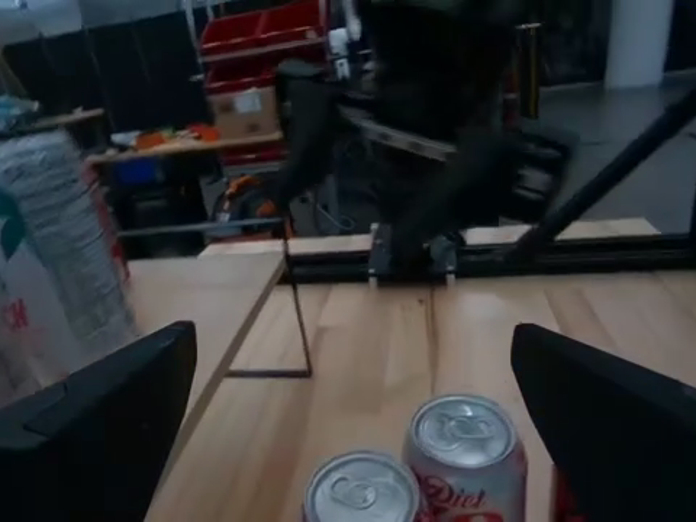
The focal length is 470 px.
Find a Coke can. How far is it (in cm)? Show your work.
Pixel: (463, 450)
Edge pixels: (405, 458), (525, 458)
Size in pixels = 525 - 405 = 120 px
Real size ≈ 6.3 cm
Distance = focal length · real size / size in pixels = 470 · 6.3 / 120 = 24.7 cm
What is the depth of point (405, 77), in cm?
27.1
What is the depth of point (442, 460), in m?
0.241
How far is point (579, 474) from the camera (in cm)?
8.5
